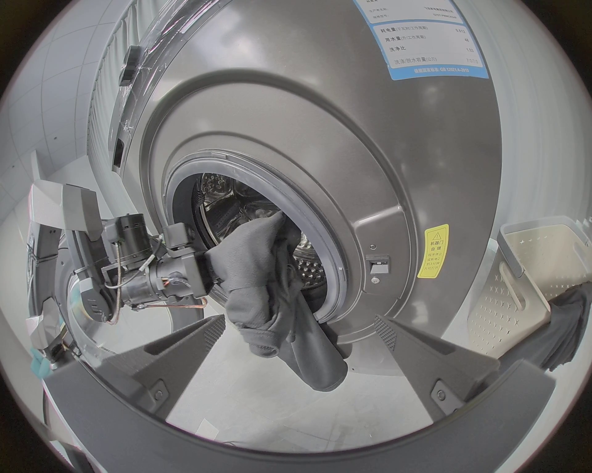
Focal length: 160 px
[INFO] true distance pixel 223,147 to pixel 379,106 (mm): 129
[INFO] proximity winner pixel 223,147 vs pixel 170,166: pixel 223,147
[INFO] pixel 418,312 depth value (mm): 145
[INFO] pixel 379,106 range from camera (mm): 68
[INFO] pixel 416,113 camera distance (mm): 62
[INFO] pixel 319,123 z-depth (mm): 88
